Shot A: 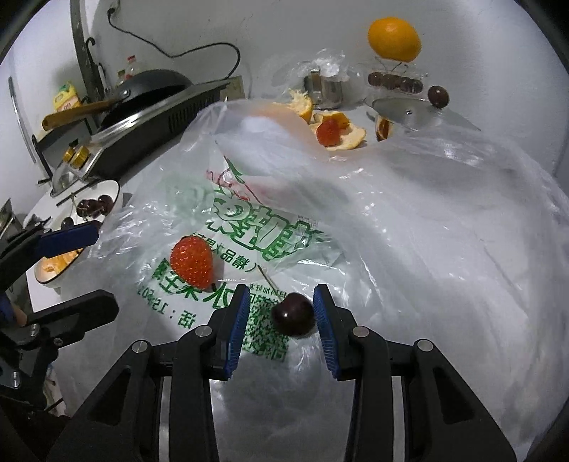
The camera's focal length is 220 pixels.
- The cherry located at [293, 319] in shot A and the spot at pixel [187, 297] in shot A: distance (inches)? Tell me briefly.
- The distance is about 3.5 inches.
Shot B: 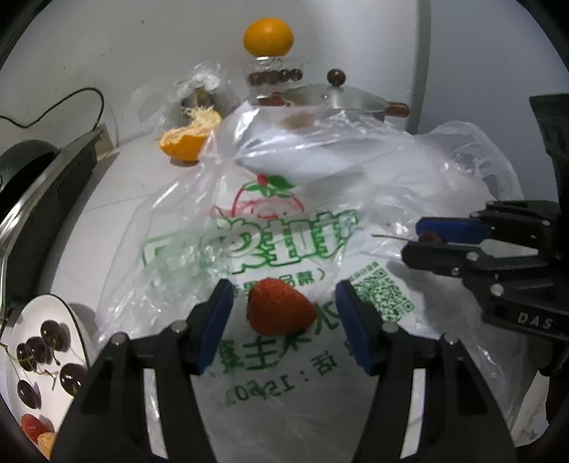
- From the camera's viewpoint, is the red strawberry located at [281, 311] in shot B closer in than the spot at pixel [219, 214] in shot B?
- yes
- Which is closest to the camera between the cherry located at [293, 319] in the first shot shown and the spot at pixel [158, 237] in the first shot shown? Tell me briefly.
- Closer: the cherry located at [293, 319] in the first shot shown
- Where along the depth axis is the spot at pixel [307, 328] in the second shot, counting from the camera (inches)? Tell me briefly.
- Roughly 5.0 inches from the viewpoint.
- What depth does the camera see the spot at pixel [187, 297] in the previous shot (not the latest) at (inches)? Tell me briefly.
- About 6.0 inches from the camera.
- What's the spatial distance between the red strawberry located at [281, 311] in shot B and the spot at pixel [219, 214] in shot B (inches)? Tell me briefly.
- I get 2.9 inches.
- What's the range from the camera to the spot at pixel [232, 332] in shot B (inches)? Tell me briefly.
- Looks like 4.9 inches.
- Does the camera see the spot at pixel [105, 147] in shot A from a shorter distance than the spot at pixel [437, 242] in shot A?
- no
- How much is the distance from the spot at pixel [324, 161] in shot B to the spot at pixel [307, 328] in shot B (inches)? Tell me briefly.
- Close to 4.2 inches.
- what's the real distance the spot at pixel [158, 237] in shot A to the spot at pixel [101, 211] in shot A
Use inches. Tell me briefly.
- That's roughly 5.0 inches.
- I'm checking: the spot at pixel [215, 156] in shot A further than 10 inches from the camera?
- no
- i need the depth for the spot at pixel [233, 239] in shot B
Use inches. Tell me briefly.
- I'd say 6.6 inches.
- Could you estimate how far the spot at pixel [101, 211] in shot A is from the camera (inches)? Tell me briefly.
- The spot at pixel [101, 211] in shot A sits about 8.5 inches away.
